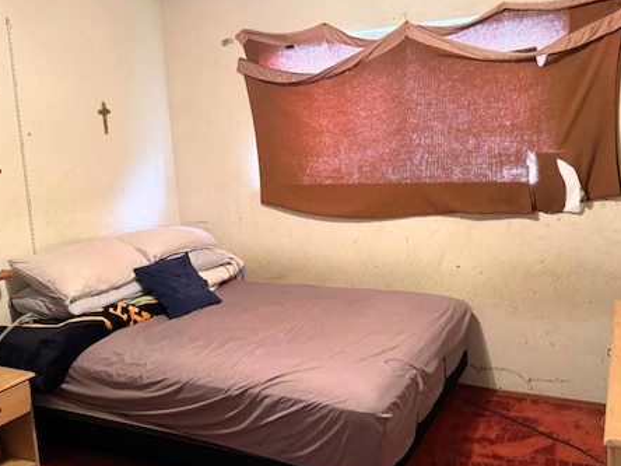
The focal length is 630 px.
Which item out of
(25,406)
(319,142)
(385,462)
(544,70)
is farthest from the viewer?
(319,142)

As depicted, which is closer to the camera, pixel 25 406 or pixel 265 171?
pixel 25 406

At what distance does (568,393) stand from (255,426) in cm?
192

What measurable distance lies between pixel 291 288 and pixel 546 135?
5.50 feet

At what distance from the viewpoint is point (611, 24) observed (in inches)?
119

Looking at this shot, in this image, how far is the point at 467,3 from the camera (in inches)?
133

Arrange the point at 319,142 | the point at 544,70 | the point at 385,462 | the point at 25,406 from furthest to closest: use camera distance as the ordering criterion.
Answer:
the point at 319,142 → the point at 544,70 → the point at 25,406 → the point at 385,462

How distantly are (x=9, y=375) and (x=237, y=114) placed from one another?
2144 millimetres

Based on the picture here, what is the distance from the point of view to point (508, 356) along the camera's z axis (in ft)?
11.6

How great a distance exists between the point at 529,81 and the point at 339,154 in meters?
1.15

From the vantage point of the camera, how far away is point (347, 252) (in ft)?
12.8

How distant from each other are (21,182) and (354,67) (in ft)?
6.37

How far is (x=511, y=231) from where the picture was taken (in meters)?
3.43

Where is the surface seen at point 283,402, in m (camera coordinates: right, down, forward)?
(-0.10, 0.64, 2.38)

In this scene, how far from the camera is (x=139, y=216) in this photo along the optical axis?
4109 millimetres

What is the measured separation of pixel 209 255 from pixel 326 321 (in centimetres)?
104

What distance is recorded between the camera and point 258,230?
418 centimetres

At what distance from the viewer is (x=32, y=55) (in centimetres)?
336

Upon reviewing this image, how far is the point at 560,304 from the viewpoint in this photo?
133 inches

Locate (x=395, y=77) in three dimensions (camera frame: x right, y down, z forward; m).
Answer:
(0.48, -0.88, 3.55)

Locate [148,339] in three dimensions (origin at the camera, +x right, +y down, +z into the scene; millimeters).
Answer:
(-762, 501, 2959)

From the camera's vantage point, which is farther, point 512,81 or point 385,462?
point 512,81
